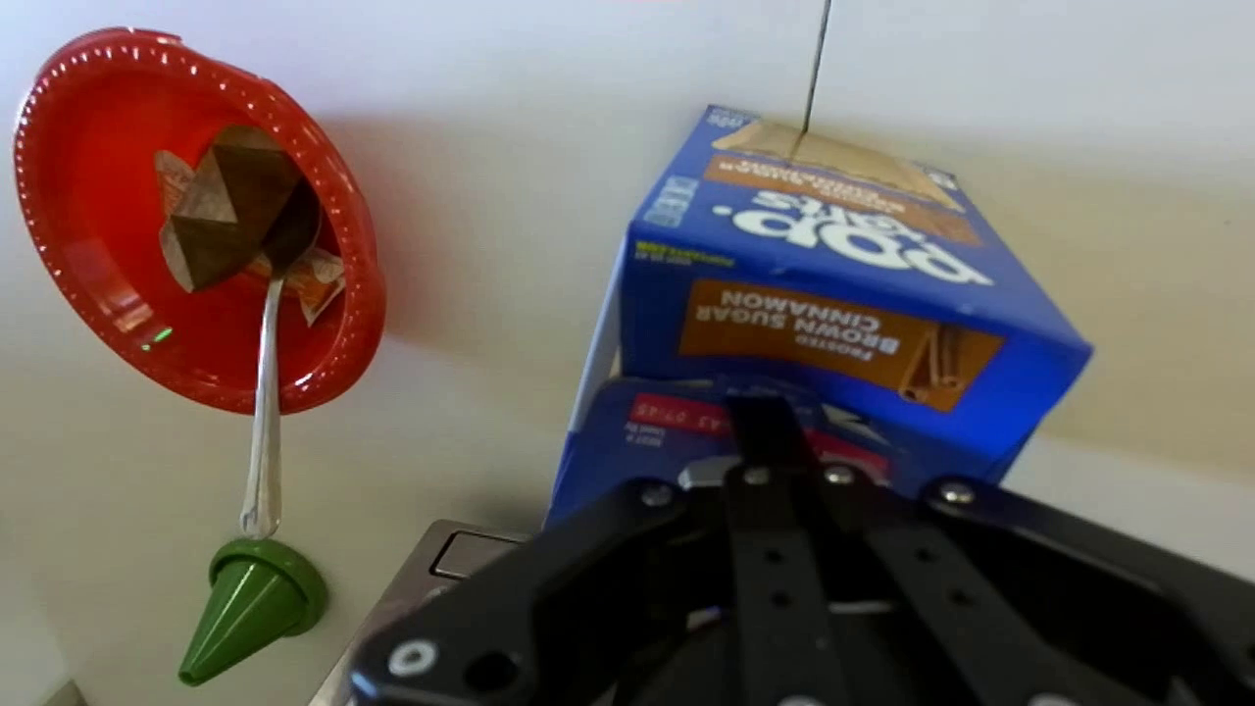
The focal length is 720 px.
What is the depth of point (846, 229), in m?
0.164
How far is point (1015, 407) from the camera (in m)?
0.145
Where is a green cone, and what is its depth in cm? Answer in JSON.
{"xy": [268, 599], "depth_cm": 40.7}
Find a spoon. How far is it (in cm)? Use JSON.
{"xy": [294, 231], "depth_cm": 30.4}
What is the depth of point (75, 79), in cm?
25.1
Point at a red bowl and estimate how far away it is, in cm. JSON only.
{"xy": [132, 96], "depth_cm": 27.0}
